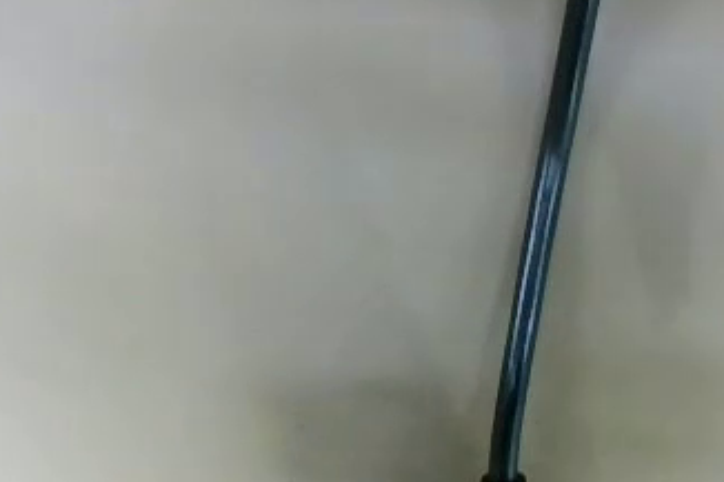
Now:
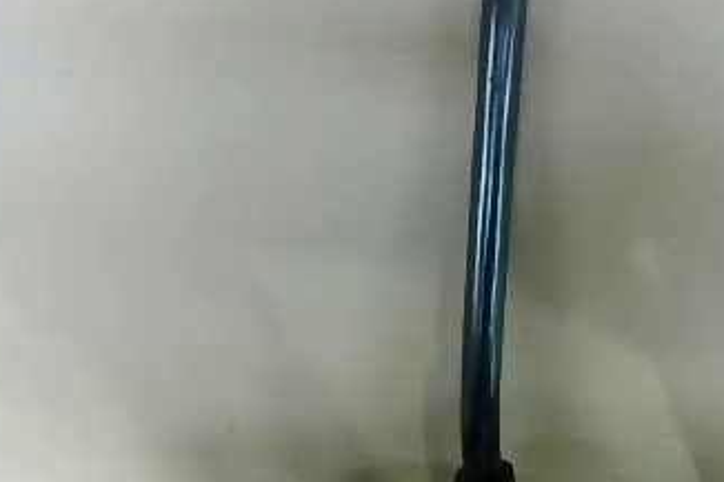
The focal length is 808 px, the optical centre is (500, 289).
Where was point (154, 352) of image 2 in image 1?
[254, 362]
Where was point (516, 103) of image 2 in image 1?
[558, 203]
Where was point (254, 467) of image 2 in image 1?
[318, 463]
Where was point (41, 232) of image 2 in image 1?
[176, 256]
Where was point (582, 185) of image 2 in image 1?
[599, 273]
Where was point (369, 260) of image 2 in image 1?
[437, 311]
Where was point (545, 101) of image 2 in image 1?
[579, 210]
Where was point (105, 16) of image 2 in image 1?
[261, 102]
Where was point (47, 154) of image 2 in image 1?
[194, 197]
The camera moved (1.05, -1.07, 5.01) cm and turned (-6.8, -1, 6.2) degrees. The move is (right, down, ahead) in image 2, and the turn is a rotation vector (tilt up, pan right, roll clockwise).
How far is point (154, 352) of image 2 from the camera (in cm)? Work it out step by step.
In image 1: (254, 362)
Lens distortion: too large to triangulate
Depth by eye: about 14.7 cm
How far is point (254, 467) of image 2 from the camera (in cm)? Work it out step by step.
In image 1: (318, 463)
Lens distortion: too large to triangulate
Depth by eye: about 15.6 cm
